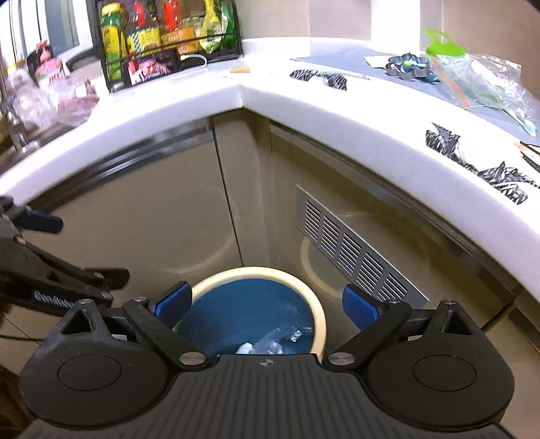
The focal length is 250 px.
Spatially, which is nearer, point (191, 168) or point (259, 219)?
point (191, 168)

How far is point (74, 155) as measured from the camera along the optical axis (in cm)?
23.7

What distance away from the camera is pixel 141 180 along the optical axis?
329 millimetres

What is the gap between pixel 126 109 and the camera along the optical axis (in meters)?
0.329

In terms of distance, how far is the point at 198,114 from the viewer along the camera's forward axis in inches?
12.19

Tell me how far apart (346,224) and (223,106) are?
22.7 cm

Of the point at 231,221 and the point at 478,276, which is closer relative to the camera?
the point at 478,276

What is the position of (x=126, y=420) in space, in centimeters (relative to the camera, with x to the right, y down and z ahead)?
(-2.8, 3.7, 3.2)

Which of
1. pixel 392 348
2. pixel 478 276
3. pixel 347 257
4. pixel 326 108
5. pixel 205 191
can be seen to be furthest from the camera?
pixel 205 191

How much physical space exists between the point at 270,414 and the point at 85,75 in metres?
0.969

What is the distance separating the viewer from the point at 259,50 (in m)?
0.565

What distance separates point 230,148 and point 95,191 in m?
0.211

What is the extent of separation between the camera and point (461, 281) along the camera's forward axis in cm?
16.6

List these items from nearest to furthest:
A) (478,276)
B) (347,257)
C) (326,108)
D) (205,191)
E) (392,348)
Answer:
(392,348) < (478,276) < (326,108) < (347,257) < (205,191)

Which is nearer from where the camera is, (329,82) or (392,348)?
(392,348)

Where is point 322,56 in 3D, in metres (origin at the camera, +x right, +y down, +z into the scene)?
(0.098, -0.335, 0.403)

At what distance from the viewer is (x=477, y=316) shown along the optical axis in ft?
0.516

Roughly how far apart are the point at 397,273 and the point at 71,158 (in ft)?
1.343

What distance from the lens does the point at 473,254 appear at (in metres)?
0.144

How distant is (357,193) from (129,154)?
0.962ft

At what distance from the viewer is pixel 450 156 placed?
127 millimetres

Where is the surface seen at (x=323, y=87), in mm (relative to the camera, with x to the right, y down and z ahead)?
(51, -144, 226)

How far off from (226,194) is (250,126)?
0.124 m
